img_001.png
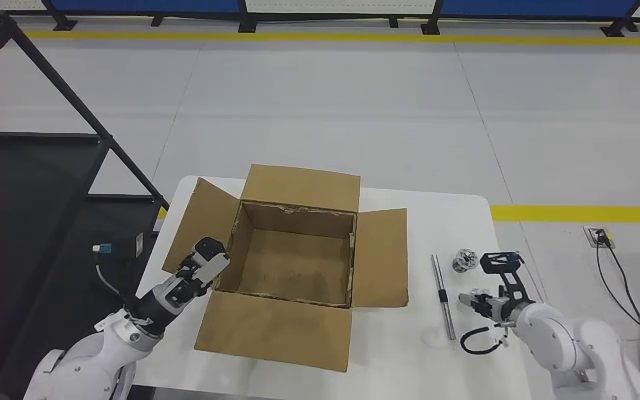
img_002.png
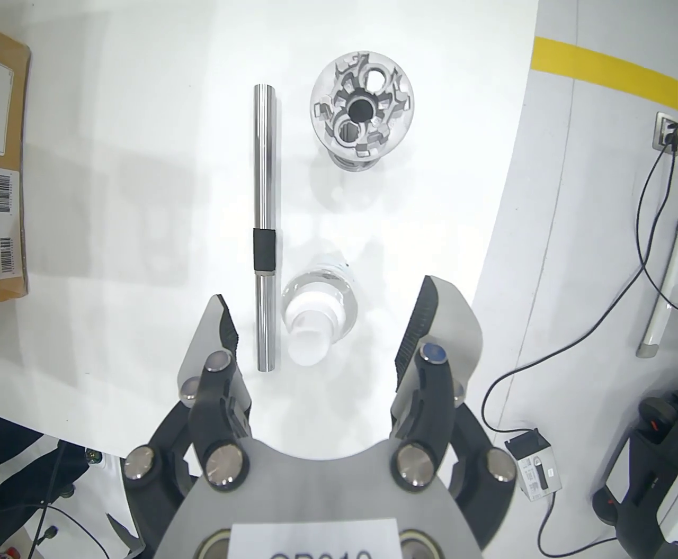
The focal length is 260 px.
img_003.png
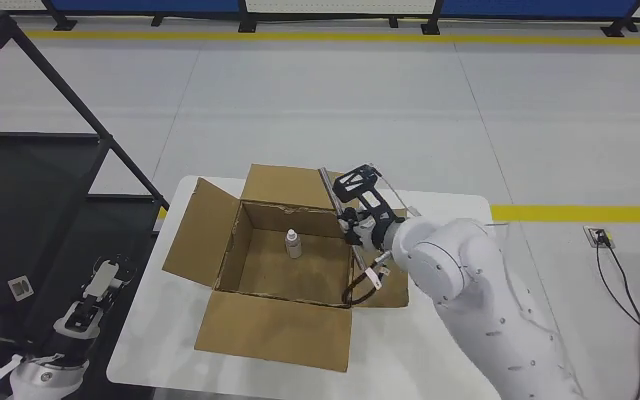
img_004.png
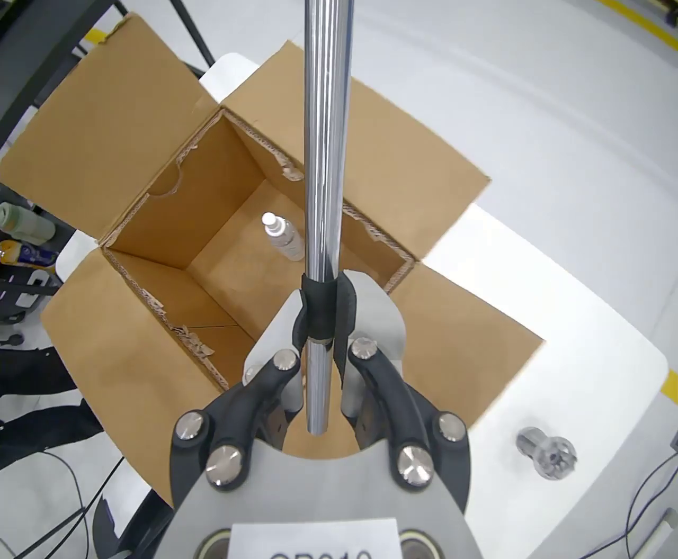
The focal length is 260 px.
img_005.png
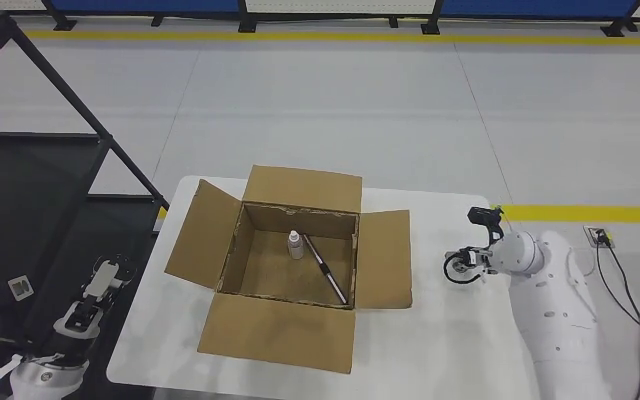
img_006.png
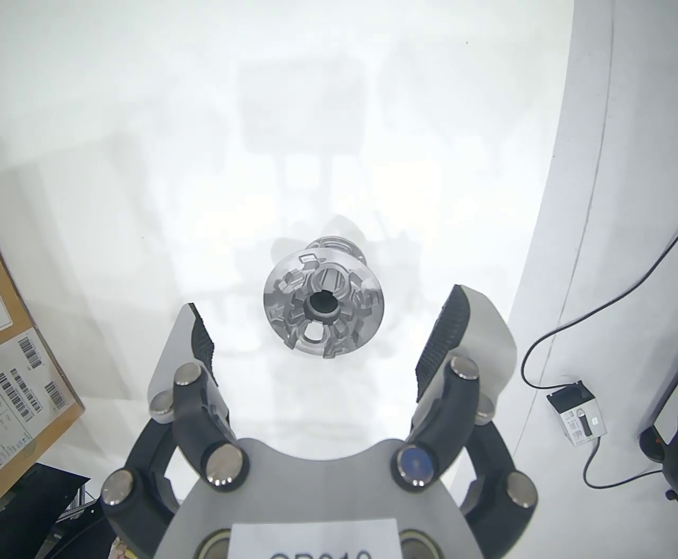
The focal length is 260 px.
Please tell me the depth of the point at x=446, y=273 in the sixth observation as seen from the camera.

~16.4 centimetres

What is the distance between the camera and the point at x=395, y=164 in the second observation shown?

~20.2 centimetres

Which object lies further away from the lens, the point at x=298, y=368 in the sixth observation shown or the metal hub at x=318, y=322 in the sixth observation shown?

The point at x=298, y=368 in the sixth observation shown

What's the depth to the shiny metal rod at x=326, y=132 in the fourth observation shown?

~8.9 centimetres

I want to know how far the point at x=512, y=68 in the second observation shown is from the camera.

~18.4 centimetres

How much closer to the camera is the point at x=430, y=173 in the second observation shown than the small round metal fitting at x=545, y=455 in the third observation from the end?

10.3 centimetres

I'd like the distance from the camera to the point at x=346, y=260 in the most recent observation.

~10.5 centimetres

